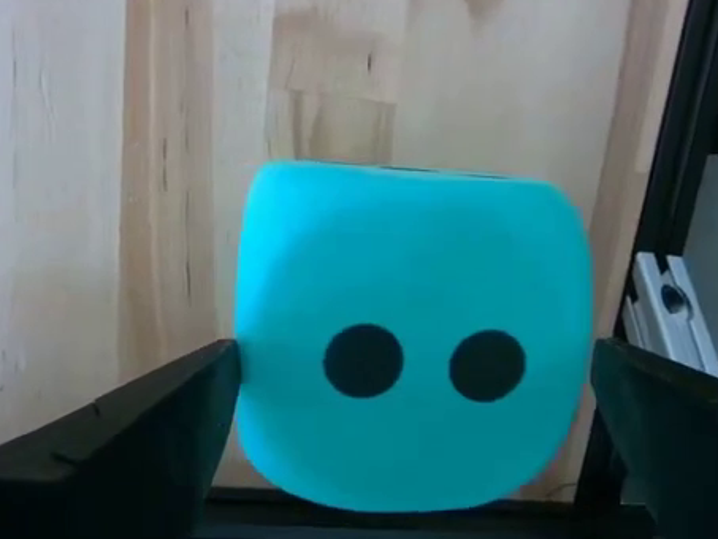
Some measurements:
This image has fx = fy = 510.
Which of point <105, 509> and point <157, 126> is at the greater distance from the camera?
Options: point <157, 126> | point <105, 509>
point <157, 126>

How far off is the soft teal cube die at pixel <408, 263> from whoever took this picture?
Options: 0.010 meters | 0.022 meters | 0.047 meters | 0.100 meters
0.100 meters

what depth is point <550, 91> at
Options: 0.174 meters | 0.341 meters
0.174 meters

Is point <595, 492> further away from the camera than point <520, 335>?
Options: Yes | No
Yes

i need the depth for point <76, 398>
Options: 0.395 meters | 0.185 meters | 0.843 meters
0.185 meters

